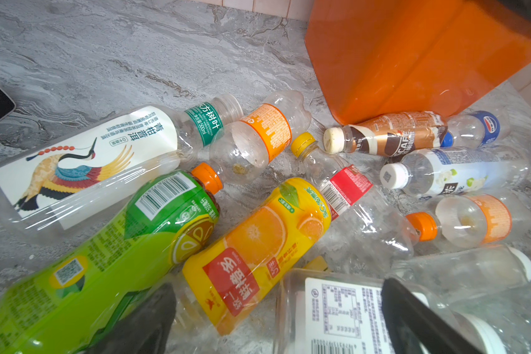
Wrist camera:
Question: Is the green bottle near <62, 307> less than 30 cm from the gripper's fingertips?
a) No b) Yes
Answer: b) Yes

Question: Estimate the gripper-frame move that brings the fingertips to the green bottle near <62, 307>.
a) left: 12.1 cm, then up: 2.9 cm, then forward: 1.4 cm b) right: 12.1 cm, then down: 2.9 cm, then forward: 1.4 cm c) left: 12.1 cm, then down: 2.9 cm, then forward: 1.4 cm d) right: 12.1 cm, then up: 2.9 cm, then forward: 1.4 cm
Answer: c) left: 12.1 cm, then down: 2.9 cm, then forward: 1.4 cm

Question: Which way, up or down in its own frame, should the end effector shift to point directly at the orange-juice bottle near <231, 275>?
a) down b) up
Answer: a) down

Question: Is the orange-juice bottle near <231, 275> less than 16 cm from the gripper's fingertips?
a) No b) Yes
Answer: b) Yes

